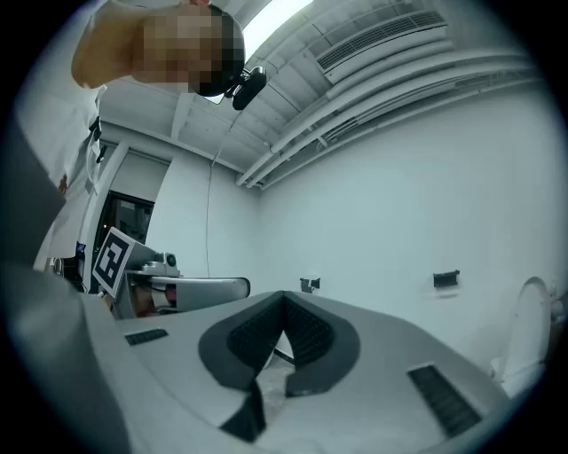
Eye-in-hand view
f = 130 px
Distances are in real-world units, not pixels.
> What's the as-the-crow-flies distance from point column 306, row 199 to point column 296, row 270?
It comes to 87 cm.
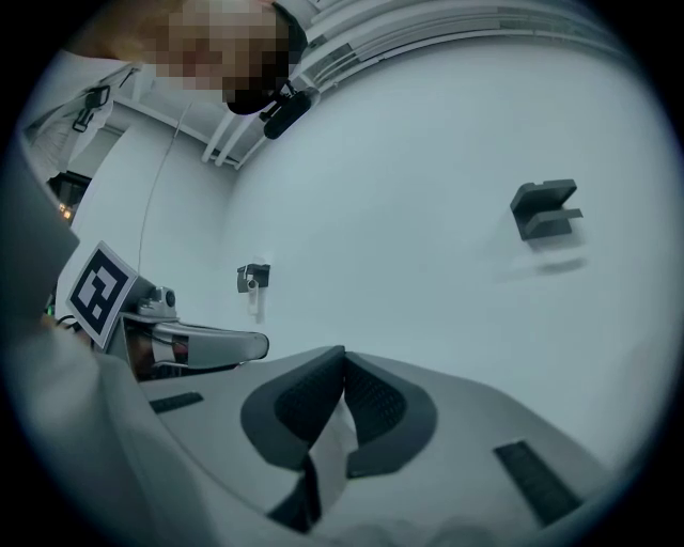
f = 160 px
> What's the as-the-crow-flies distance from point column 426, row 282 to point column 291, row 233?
It comes to 61 cm.
